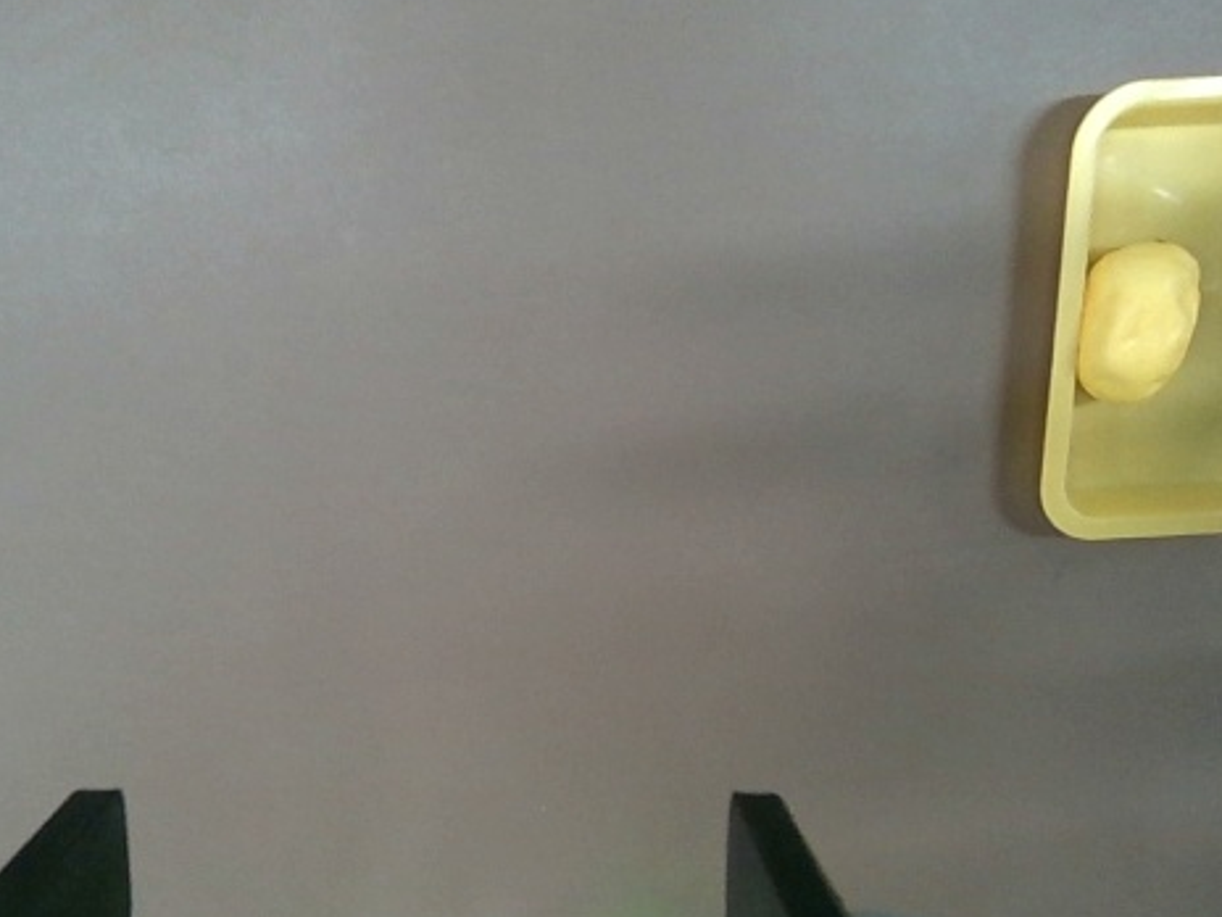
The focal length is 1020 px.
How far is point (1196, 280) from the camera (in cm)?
57.1
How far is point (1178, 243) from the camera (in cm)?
59.6
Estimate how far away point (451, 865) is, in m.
0.703
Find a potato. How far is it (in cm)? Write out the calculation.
Location: (1139, 320)
Endpoints: (1130, 402), (1147, 244)
Size in pixels = √((1147 − 1130)² + (402 − 244)²) = 159 px
Actual size ≈ 8.9 cm
Distance = focal length × actual size ÷ size in pixels = 1020 × 8.9 ÷ 159 = 57.1 cm
